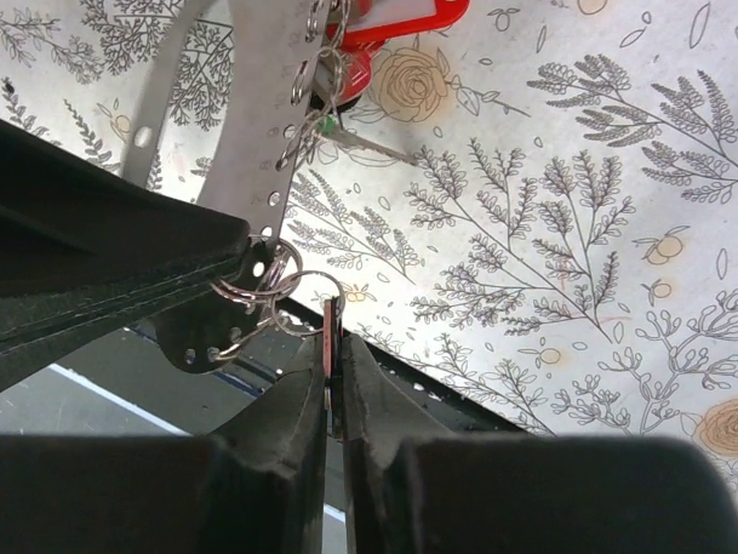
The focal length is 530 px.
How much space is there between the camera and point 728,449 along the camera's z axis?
26.0 cm

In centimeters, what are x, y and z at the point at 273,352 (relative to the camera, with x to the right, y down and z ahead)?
(-5.1, 4.0, 27.4)

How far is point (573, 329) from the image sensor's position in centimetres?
24.0

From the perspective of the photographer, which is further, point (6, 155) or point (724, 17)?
point (724, 17)

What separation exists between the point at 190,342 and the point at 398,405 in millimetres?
74

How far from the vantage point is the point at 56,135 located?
23.0cm

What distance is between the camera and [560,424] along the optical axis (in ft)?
0.886

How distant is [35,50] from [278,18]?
0.135m

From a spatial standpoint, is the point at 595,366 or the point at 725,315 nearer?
the point at 725,315

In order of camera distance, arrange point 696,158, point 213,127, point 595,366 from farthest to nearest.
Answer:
point 595,366 → point 213,127 → point 696,158

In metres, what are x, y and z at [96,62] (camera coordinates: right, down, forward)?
(-0.113, -0.089, 0.210)

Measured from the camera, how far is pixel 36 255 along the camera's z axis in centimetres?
11.1

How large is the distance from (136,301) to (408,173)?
0.128m

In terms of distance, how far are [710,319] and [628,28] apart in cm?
12.5

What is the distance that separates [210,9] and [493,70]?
0.108m

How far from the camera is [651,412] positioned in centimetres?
25.6

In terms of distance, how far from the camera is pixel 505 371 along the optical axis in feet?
0.846

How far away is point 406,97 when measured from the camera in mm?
200

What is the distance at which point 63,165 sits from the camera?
0.413 feet

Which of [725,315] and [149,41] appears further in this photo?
[725,315]

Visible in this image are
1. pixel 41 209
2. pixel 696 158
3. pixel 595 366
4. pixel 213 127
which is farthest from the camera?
pixel 595 366

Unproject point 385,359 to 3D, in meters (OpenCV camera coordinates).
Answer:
(0.008, 0.042, 0.266)

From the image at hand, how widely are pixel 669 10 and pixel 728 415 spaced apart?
18.2cm
